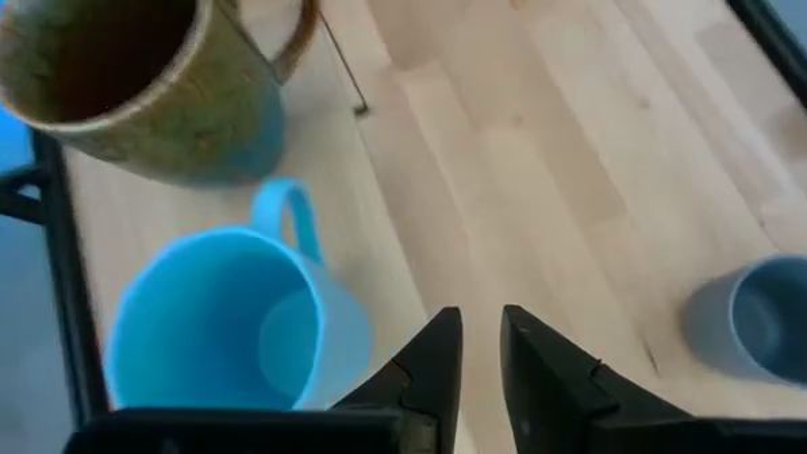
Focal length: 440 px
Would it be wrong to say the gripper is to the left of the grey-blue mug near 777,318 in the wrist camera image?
No.
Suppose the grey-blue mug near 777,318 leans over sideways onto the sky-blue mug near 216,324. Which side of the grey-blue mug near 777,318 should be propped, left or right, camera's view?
Left.
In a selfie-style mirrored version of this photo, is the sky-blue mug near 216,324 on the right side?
Yes.
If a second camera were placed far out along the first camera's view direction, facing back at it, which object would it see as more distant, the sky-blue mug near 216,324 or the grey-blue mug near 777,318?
The sky-blue mug.
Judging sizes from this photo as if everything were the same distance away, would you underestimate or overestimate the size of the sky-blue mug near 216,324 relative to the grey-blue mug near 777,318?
Overestimate.
